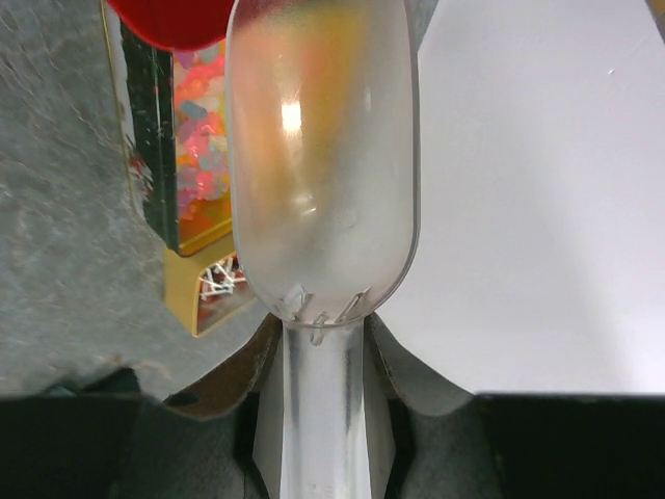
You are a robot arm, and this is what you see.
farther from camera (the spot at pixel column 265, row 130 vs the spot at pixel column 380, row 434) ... the spot at pixel column 265, row 130
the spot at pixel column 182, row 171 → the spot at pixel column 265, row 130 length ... 19.7 centimeters
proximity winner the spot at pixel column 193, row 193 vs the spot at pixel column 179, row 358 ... the spot at pixel column 193, row 193
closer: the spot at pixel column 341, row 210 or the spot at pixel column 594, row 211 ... the spot at pixel column 341, row 210
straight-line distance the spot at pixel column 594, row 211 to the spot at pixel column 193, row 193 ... 44.7 centimeters
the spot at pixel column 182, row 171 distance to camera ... 29.4 centimeters
